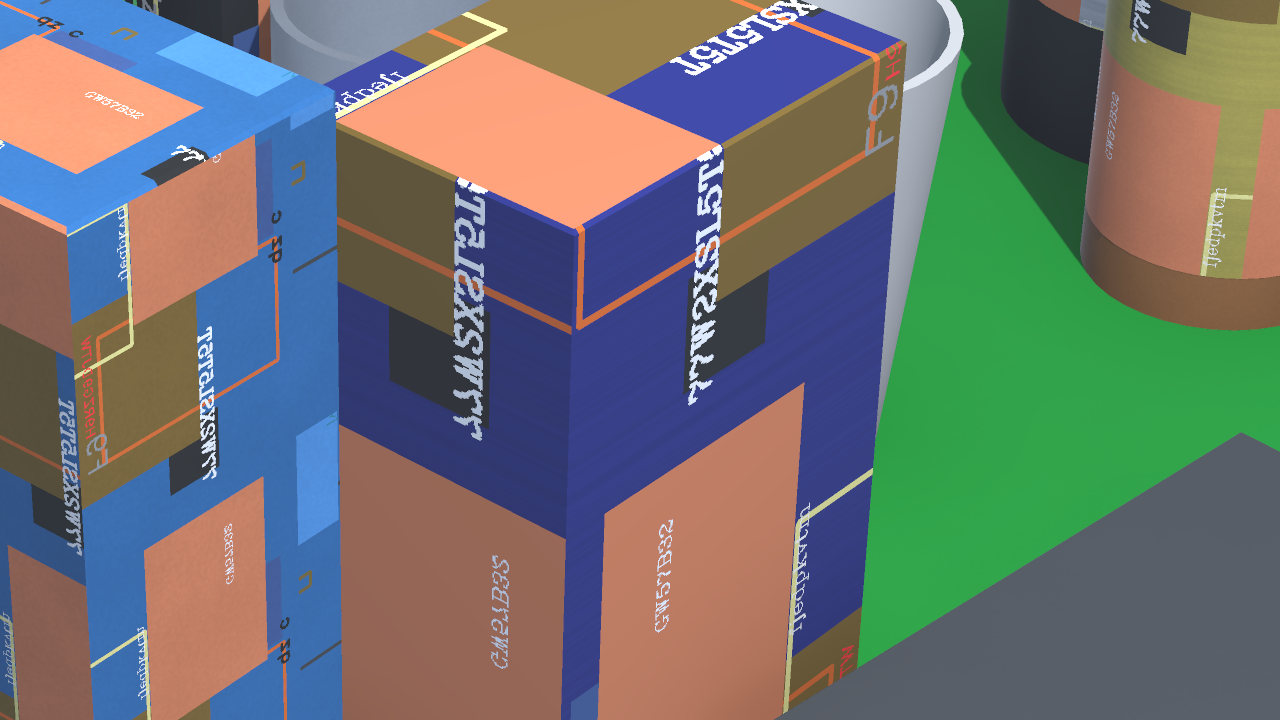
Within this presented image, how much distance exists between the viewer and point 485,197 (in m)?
0.68

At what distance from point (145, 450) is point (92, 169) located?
0.05m

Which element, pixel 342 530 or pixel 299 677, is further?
pixel 342 530

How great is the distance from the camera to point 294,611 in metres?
0.64

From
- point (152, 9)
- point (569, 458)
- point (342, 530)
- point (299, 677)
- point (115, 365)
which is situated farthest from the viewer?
point (152, 9)

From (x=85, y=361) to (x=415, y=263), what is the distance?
0.14 meters

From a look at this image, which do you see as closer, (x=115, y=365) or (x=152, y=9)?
(x=115, y=365)

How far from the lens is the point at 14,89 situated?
23.19 inches

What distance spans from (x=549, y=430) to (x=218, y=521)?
98 millimetres

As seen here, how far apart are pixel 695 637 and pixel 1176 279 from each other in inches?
9.24

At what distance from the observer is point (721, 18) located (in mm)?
737

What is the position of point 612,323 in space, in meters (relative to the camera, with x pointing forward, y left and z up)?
(0.687, 0.005, 0.007)

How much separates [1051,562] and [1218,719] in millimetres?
61

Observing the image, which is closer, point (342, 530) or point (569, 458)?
point (569, 458)

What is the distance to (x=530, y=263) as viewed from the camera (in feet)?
2.22

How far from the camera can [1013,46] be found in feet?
3.36

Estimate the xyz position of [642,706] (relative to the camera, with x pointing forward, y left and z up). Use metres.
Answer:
(0.747, 0.000, -0.068)

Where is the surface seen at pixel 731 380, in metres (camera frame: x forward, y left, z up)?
(0.728, -0.018, -0.004)

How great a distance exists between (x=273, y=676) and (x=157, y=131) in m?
0.11

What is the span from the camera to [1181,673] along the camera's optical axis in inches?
30.86

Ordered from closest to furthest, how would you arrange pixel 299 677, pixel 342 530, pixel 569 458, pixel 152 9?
pixel 299 677 → pixel 569 458 → pixel 342 530 → pixel 152 9

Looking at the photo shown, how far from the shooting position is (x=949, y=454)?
2.930 feet

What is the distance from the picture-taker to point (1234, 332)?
94.3 centimetres
